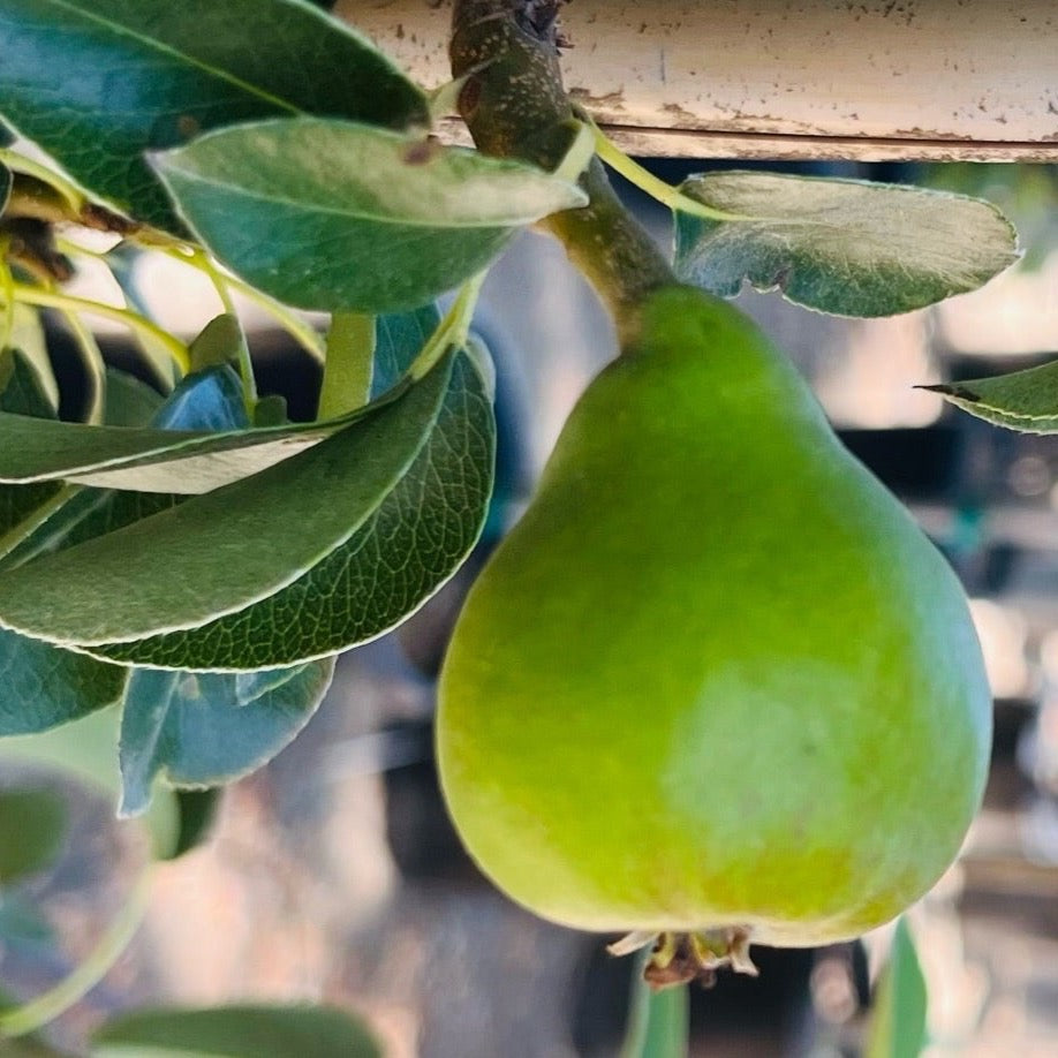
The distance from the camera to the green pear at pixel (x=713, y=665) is 210 millimeters.
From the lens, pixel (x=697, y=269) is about 277 millimeters away.
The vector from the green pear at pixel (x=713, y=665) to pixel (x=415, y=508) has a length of 47 millimeters.
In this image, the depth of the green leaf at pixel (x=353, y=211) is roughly 204 millimeters.
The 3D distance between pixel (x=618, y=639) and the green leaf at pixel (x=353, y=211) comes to 56 millimeters.
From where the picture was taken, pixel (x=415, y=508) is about 236 millimeters away.
